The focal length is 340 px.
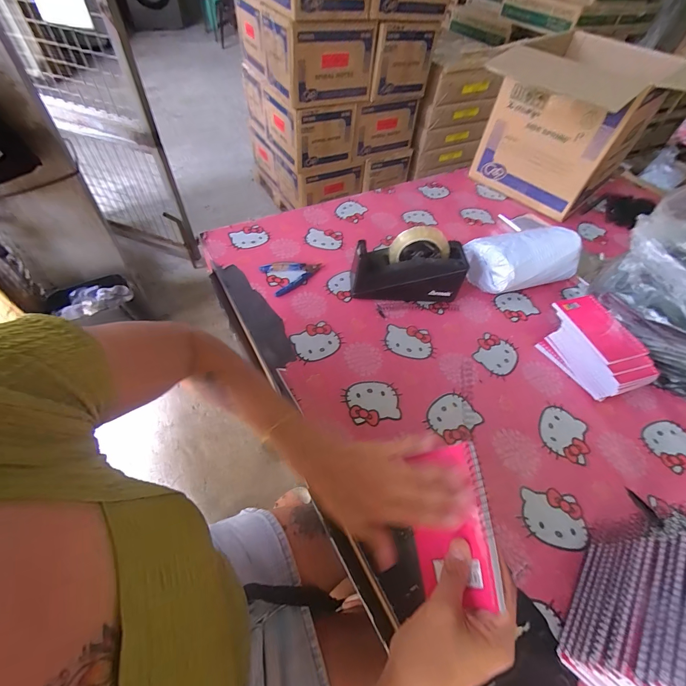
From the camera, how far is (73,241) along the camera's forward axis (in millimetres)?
1245

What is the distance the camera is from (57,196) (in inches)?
43.72

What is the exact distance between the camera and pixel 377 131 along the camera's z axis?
79.63 inches

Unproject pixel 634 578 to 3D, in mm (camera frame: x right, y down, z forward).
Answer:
(285, 230, 332)

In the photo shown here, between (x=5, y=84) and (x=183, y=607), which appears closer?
(x=183, y=607)

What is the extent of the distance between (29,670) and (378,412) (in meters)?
0.411

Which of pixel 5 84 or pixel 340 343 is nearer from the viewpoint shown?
pixel 340 343

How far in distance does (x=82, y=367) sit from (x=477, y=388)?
1.684ft

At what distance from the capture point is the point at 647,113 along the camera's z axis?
79.5 cm

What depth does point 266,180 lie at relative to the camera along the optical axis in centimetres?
244.3

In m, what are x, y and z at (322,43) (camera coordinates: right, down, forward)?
(-0.093, -1.343, 1.521)

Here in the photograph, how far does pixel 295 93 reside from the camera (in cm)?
163.2

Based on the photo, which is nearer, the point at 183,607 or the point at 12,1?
the point at 183,607

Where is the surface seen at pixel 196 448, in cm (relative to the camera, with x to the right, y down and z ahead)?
(-58.6, 42.0, 135.6)

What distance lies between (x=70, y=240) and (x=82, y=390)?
4.461ft

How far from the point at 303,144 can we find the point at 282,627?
2.031 m

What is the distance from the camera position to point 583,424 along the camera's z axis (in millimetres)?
529

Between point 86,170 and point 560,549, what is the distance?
7.983 feet

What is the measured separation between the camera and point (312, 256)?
0.720 m

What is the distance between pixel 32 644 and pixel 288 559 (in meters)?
0.428

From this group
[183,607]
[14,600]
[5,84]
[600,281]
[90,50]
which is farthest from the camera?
[90,50]

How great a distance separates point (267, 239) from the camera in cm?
74.2

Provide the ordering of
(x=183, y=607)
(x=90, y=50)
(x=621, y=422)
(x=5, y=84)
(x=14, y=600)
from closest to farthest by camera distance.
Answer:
(x=14, y=600), (x=183, y=607), (x=621, y=422), (x=5, y=84), (x=90, y=50)
